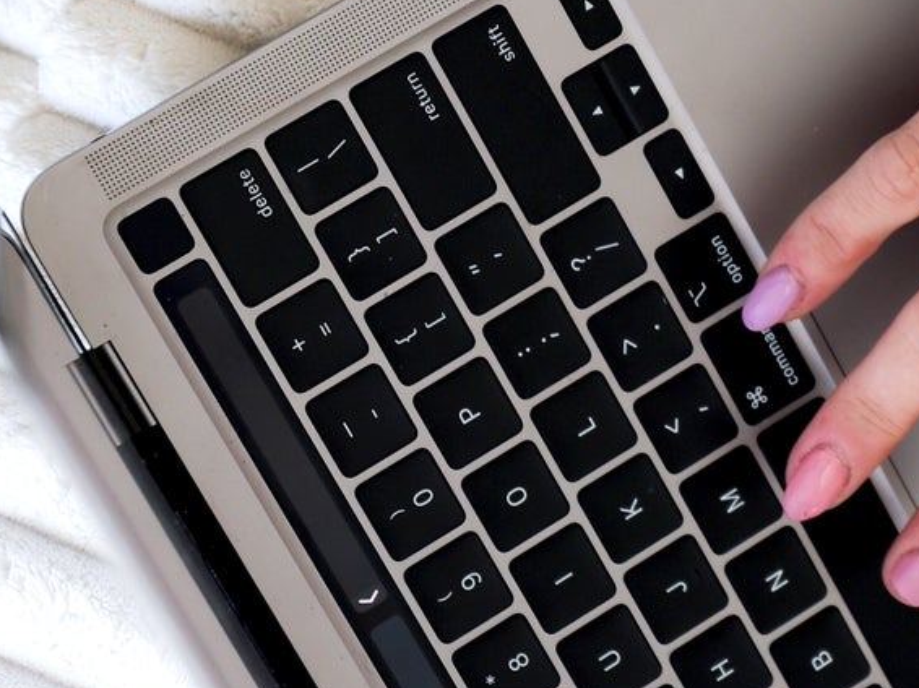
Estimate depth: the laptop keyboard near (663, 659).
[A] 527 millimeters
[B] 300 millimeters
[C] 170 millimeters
A
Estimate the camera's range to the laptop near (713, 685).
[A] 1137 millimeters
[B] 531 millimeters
B
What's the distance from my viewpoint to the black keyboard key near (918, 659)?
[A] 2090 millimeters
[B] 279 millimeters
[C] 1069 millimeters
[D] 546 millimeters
D
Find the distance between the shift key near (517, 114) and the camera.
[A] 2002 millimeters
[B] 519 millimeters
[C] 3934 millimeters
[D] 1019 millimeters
B
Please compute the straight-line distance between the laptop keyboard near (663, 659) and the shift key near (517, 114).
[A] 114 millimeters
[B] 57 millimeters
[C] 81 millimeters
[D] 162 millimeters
A
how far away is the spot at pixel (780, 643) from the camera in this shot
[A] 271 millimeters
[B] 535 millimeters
B
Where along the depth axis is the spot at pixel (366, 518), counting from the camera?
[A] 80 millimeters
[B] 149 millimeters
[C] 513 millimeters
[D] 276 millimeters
C
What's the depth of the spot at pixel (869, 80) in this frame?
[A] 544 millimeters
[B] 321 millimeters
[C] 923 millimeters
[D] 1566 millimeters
A
